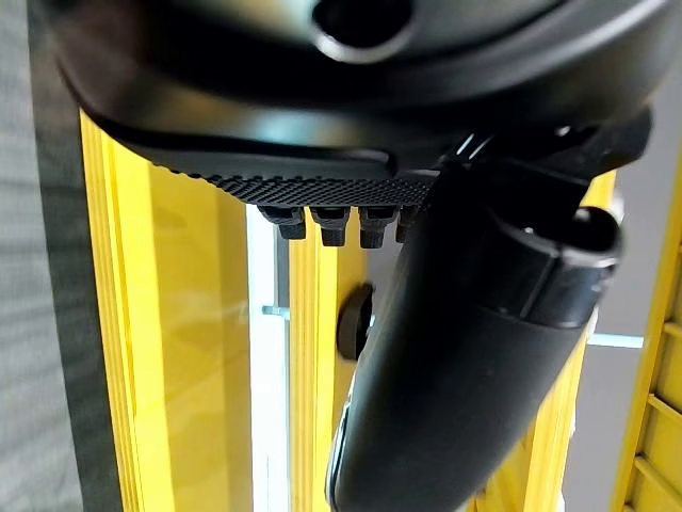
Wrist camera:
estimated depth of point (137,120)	56 mm.
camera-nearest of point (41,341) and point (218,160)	Point (218,160).
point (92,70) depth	50 mm.
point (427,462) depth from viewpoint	73 mm.
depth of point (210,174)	72 mm.
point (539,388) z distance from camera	64 mm.
